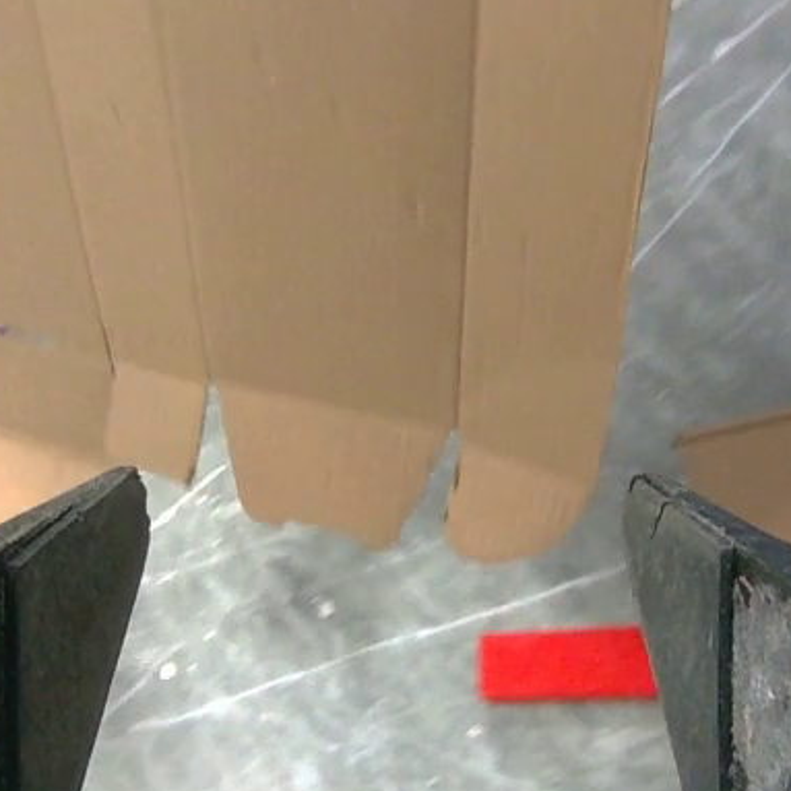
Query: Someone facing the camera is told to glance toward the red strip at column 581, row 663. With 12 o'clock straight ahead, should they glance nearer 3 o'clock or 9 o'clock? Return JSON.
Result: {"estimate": "9 o'clock"}
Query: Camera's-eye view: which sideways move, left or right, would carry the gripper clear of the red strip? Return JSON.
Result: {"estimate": "left"}
